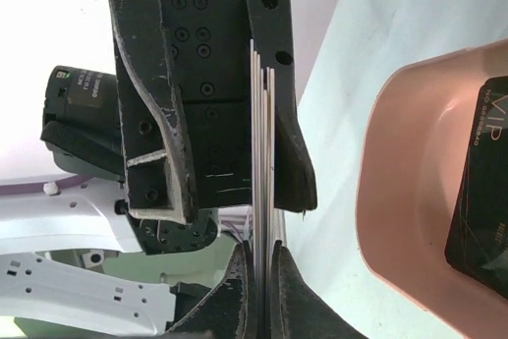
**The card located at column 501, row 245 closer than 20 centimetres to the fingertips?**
Yes.

